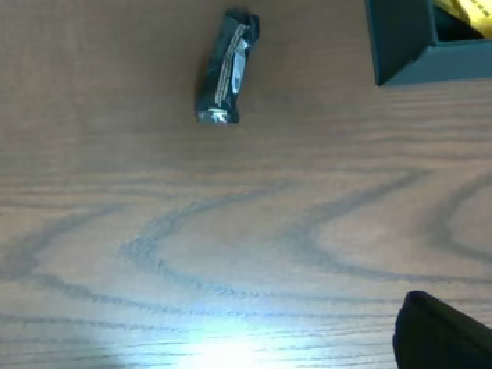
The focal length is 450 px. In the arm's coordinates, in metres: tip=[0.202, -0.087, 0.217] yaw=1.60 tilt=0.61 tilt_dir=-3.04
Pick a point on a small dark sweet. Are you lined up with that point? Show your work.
Small dark sweet: pixel (238, 36)
Spot straight below the gripper: (197, 250)
Offset right in the image ≈ 0.028 m
Offset up in the image ≈ 0.147 m
Image right, in the arm's axes = (cos(yaw), sin(yaw)) = (cos(1.60), sin(1.60)) = (-0.029, 1.000)
Image up, in the arm's axes = (-sin(yaw), cos(yaw)) = (-1.000, -0.029)
Move = offset right × image right + offset up × image up = 0.028 × (-0.029, 1.000) + 0.147 × (-1.000, -0.029) = (-0.148, 0.024) m
New position = tip + move = (0.202, -0.087) + (-0.148, 0.024) = (0.054, -0.063) m
Distance to move = √((-0.148)² + 0.024²) = 0.150 m
Lined up (within 0.02 m)? 0.150 ≥ 0.02, so no
